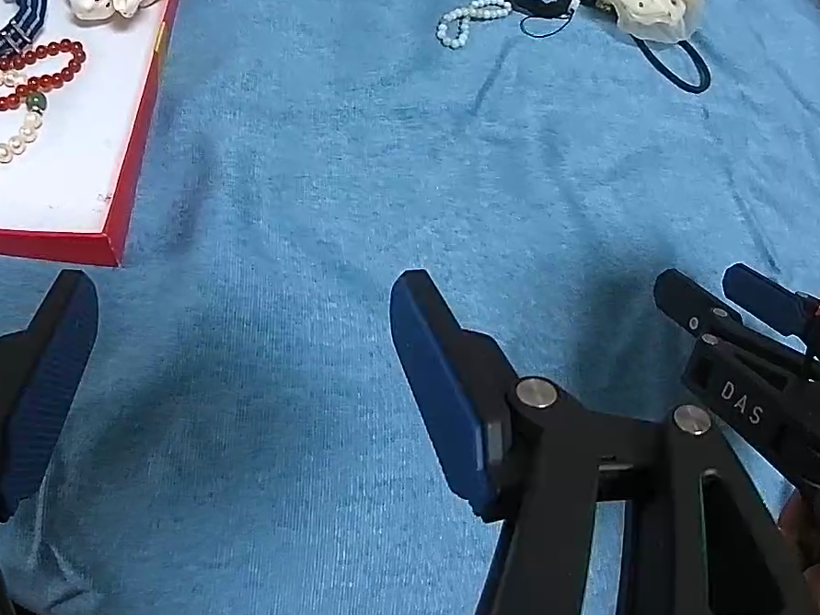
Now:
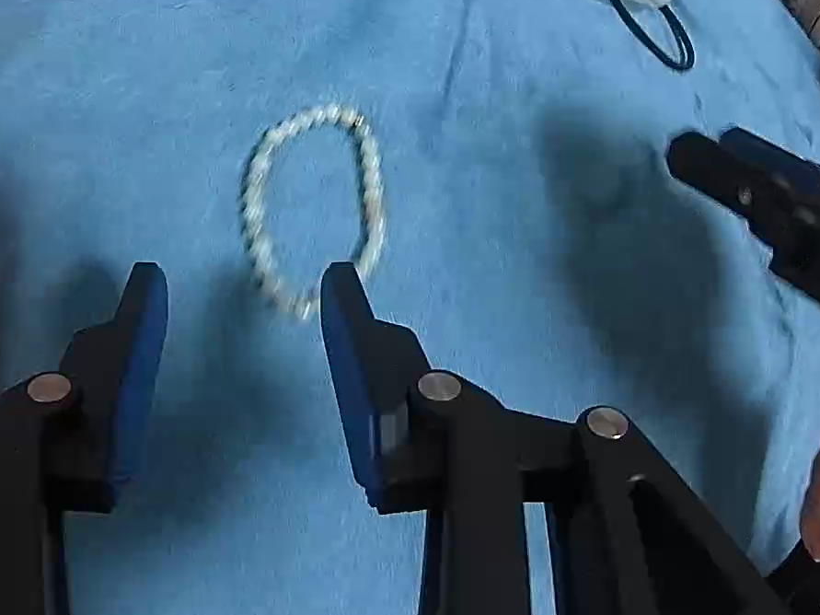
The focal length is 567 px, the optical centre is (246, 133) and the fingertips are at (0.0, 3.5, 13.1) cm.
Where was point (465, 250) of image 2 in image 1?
[476, 190]
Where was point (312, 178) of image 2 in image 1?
[380, 144]
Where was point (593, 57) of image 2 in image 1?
[608, 83]
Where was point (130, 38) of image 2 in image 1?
[280, 67]
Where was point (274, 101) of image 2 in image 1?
[362, 102]
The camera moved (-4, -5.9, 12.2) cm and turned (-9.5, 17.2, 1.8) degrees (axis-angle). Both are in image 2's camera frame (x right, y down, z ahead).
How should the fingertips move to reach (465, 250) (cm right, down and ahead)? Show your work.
Match in image 1: (476, 190)
Lens distortion: noticeable, but triangulation still works here
Without the rotation = (476, 190) rotated by (9.5, -17.2, -1.8) degrees = (294, 90)
Disparity in x = 294 − 465 = -171 px
Pixels from centre = 294 − 246 = 48 px
Depth = (focal length × move right − pixels from centre × move ahead) ÷ disparity = (567 × (-4) − 48 × 12.2) ÷ (-171) = (-2268 − 585.6) ÷ (-171) = -2853.6 ÷ (-171) = 16.7 cm
Right of the camera ≈ 6.9 cm
Down from the camera ≈ 3.7 cm
Offset = (right, down, depth) − fingertips = (6.9, 3.7, 16.7) − (0.0, 3.5, 13.1) = (6.9, 0.2, 3.6) cm
Between the fingers? no
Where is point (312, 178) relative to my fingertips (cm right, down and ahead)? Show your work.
Match in image 1: (380, 144)
Lens distortion: small
Without the rotation = (380, 144) rotated by (9.5, -17.2, -1.8) degrees = (206, 48)
Disparity in y = 48 − 178 = -130 px
Pixels from centre = 48 − 133 = -85 px
Depth = (focal length × move down − pixels from centre × move ahead) ÷ disparity = (567 × (-5.9) − (-85) × 12.2) ÷ (-130) = (-3345.3 − (-1037)) ÷ (-130) = -2308.3 ÷ (-130) = 17.8 cm
Right of the camera = (x − centre x) × depth ÷ focal length = (312 − 246) × 17.8 ÷ 567 = 2.1 cm
Down from the camera = (y − centre y) × depth ÷ focal length = (178 − 133) × 17.8 ÷ 567 = 1.4 cm
Offset = (right, down, depth) − fingertips = (2.1, 1.4, 17.8) − (0.0, 3.5, 13.1) = (2.1, -2.1, 4.7) cm
Between the fingers? no
